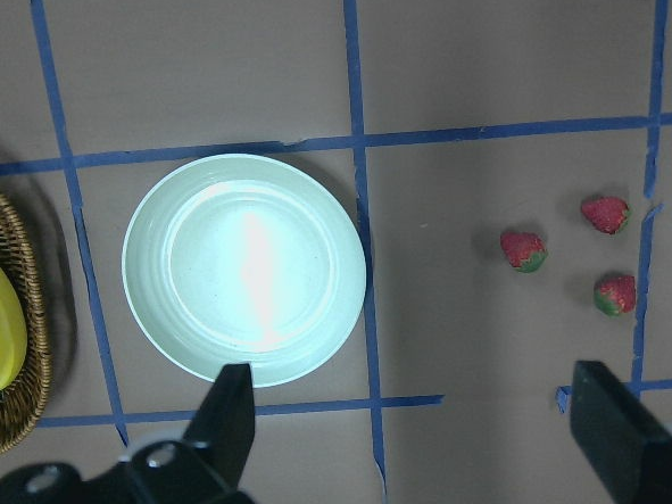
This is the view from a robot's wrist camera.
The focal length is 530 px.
Query: Is the robot's gripper left of the plate at (243, 269) in this frame?
Result: no
Query: Should the gripper move to the right or to the left in order to line up with the red strawberry at (524, 249)?
Result: right
